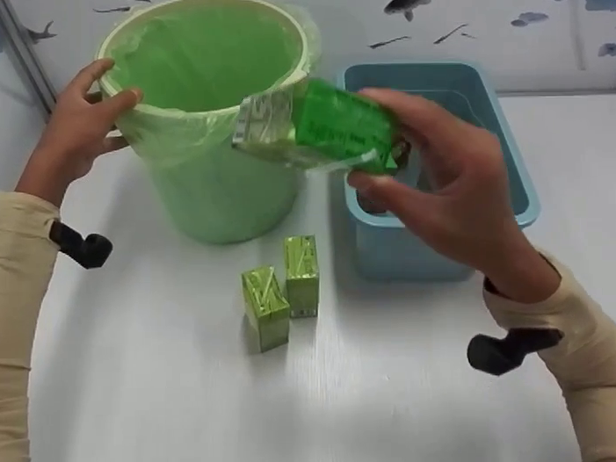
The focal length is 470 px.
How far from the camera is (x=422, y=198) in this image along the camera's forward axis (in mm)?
281

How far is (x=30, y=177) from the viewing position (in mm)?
417

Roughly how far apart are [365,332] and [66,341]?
408mm

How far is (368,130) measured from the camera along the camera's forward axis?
26.8 cm

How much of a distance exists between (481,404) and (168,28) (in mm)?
651

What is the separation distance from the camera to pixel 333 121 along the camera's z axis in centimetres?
25.6

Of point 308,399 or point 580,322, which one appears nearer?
point 580,322

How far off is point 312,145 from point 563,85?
930 mm

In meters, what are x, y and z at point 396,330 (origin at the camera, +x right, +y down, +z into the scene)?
(0.121, 0.135, 0.655)

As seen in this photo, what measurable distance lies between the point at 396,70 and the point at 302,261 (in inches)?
13.28

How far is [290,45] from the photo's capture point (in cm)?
61.0

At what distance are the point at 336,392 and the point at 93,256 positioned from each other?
1.121 ft

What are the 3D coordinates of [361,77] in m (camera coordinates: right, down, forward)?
(0.081, -0.236, 0.700)

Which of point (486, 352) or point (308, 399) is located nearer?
point (486, 352)

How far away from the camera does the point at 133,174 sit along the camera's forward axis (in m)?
0.817

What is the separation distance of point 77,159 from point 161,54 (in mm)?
298

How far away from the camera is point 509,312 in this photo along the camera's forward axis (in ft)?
1.201

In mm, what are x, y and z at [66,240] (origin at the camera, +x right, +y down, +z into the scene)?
(-219, 8, 420)

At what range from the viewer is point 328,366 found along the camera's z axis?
62.4cm

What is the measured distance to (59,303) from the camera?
2.211ft
